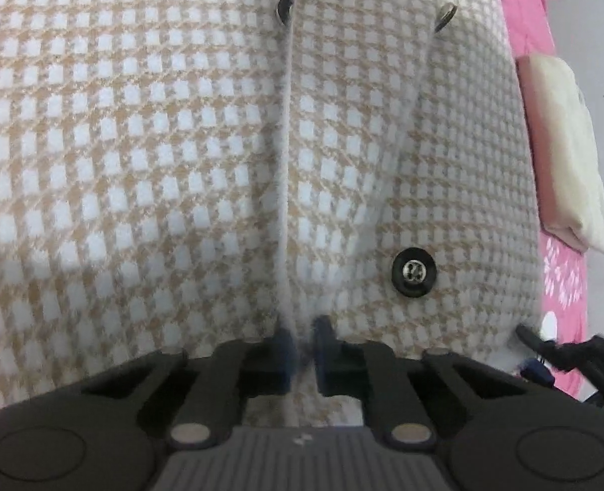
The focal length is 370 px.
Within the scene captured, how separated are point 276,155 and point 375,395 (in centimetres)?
10.0

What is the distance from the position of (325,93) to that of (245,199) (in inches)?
2.23

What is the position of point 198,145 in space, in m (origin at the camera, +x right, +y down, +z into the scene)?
(-0.039, -0.037, 0.134)

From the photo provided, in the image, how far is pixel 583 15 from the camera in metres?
0.99

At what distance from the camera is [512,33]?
0.40 metres

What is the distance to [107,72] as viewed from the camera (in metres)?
0.11

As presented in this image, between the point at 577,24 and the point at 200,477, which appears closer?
the point at 200,477

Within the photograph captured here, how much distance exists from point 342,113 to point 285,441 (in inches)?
5.10

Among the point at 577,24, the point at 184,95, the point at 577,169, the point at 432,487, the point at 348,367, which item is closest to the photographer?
the point at 432,487

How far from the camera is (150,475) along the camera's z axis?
0.05 m

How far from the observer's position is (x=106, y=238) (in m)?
0.12

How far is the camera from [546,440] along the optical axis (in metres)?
0.05

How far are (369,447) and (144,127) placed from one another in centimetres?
12.3

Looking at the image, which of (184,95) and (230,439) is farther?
(184,95)

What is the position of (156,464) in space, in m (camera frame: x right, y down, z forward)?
(-0.025, 0.037, 0.052)

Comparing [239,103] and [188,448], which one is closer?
[188,448]

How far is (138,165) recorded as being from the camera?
0.399ft

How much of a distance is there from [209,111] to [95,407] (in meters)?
0.11

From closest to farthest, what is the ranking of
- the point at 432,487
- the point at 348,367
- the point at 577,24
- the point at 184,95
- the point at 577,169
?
the point at 432,487, the point at 348,367, the point at 184,95, the point at 577,169, the point at 577,24

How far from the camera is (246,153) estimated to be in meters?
0.14

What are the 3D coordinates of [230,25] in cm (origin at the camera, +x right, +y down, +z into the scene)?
(-3.1, -9.6, 14.1)

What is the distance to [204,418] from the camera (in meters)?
0.07

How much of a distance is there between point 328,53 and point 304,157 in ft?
0.17
